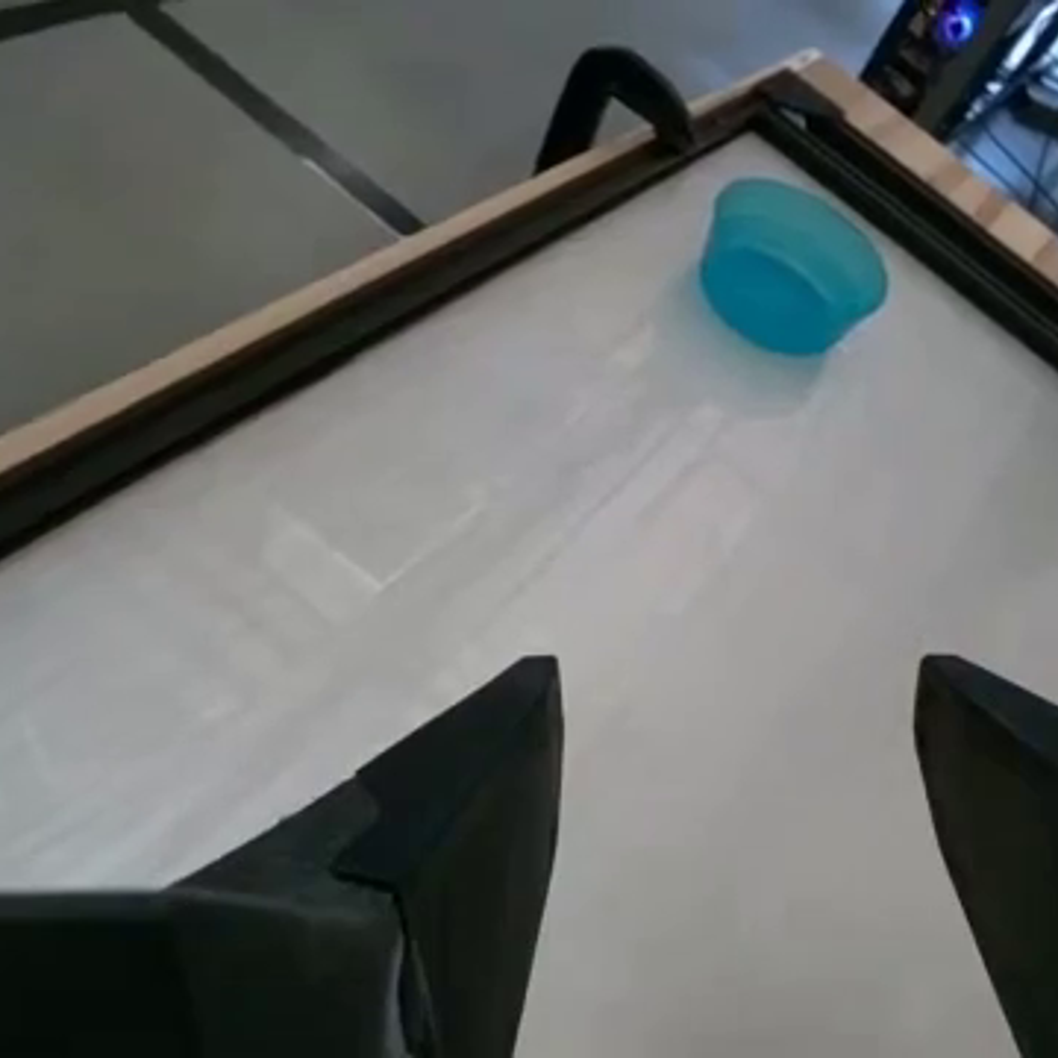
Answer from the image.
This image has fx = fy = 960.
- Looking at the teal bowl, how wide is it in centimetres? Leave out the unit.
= 11.4
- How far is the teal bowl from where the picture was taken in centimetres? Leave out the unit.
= 56.8
